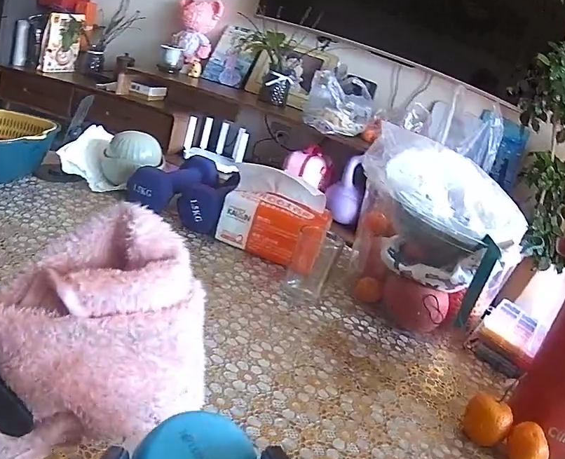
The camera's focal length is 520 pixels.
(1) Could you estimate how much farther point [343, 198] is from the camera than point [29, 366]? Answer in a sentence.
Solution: Along the depth axis, point [343, 198] lies beyond point [29, 366] by 1739 millimeters.
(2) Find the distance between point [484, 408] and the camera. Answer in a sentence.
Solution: The picture puts point [484, 408] at a depth of 448 millimeters.
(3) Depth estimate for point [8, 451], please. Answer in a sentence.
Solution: The picture puts point [8, 451] at a depth of 180 millimeters.
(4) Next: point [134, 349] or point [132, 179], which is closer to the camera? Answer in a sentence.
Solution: For point [134, 349] versus point [132, 179], closer to the camera is point [134, 349].
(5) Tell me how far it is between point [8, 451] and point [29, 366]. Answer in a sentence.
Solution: A string stretched from point [8, 451] to point [29, 366] would measure 48 millimeters.
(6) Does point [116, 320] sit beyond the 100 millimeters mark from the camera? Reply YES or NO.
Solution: YES.
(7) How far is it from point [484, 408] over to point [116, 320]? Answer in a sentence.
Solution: From point [484, 408] to point [116, 320] it is 393 millimeters.
